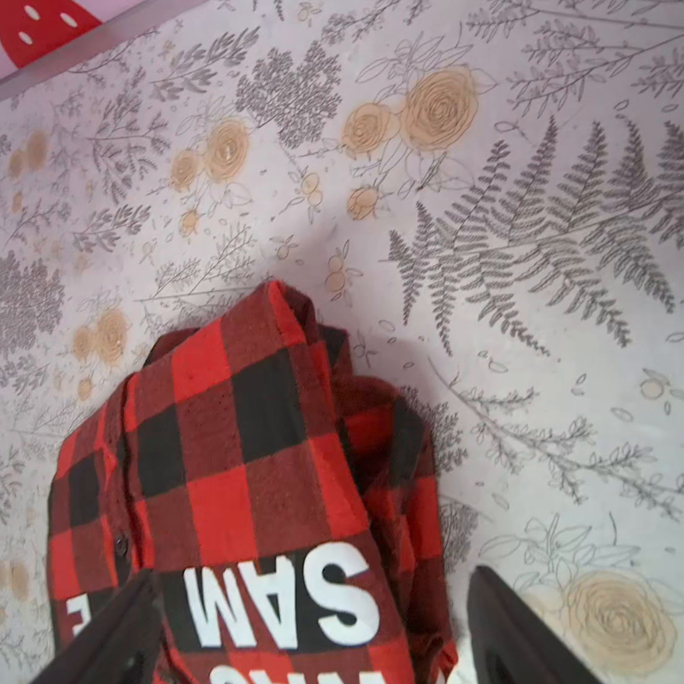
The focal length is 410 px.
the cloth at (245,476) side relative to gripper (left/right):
left
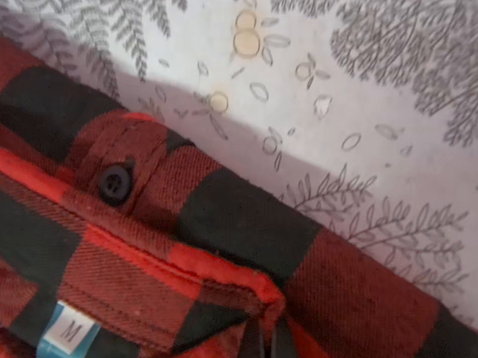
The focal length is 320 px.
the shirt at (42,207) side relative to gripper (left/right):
left
